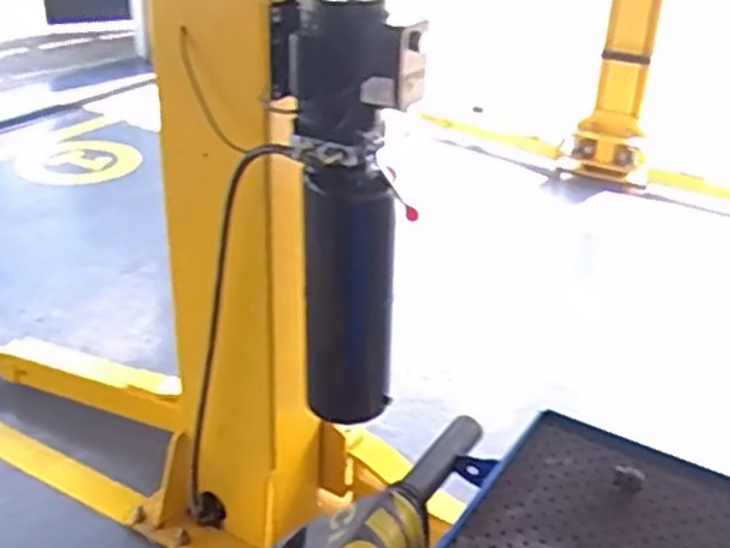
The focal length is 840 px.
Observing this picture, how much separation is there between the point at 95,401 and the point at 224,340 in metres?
0.81

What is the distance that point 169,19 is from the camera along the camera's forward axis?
71.62 inches

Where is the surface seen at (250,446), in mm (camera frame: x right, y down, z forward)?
(-274, 413, 2010)

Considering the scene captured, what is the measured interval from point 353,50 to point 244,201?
1.315 feet

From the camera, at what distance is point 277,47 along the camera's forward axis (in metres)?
1.56

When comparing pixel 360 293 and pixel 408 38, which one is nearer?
pixel 408 38

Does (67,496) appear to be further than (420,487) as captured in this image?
Yes

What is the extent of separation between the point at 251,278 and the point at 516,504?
1.08 metres

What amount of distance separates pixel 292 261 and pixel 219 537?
0.80 metres

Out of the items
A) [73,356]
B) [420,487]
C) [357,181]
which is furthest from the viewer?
[73,356]

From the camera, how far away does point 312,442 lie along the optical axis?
204.9cm

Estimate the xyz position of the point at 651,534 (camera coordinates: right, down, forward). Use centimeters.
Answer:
(26.9, 24.5, 79.8)

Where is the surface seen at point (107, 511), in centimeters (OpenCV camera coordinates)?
(-68.0, 62.8, 221.3)

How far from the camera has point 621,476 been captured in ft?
2.78

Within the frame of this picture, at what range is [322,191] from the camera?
5.312 feet

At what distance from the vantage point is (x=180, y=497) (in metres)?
2.12

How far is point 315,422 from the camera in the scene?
2027 millimetres

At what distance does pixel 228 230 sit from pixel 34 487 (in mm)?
1110

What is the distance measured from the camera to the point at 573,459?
0.89 m

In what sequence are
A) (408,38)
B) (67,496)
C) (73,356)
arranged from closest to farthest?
(408,38) < (67,496) < (73,356)

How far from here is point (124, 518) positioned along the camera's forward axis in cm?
217.5

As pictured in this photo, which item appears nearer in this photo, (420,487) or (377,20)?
(420,487)

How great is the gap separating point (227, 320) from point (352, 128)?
585 millimetres
